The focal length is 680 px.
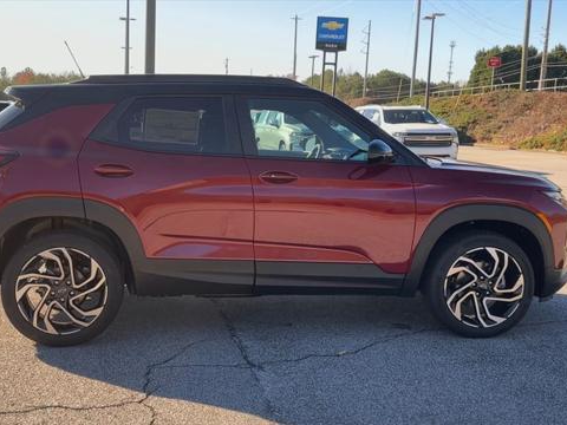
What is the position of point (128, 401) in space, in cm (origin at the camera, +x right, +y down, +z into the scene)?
(-87, 106, 375)

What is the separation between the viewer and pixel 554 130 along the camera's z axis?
126ft

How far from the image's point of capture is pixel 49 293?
448 cm

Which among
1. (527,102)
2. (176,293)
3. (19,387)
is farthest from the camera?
(527,102)

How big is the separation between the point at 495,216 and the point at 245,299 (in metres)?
2.22

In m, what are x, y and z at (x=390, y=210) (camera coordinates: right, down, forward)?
(0.73, -0.01, 4.66)

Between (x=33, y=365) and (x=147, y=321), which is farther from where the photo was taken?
(x=147, y=321)

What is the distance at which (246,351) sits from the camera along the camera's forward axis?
4576 mm

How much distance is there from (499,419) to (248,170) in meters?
2.15

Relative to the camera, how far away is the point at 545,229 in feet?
16.0

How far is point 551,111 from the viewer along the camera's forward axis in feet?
136

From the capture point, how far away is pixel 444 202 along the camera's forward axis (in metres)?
4.73

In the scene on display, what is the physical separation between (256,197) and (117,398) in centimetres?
155

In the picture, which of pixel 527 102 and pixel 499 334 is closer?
pixel 499 334

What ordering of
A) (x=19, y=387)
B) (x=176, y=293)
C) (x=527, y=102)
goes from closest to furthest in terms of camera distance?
(x=19, y=387) < (x=176, y=293) < (x=527, y=102)

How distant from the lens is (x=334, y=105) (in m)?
4.79

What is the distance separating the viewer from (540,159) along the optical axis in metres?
27.7

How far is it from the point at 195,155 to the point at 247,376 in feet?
4.89

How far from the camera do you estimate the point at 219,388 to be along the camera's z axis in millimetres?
3966

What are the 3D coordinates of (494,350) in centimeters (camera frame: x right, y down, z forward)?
(147, 96, 477)

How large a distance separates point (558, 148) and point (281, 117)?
3313 centimetres

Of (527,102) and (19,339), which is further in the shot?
(527,102)

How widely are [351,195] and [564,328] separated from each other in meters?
2.07
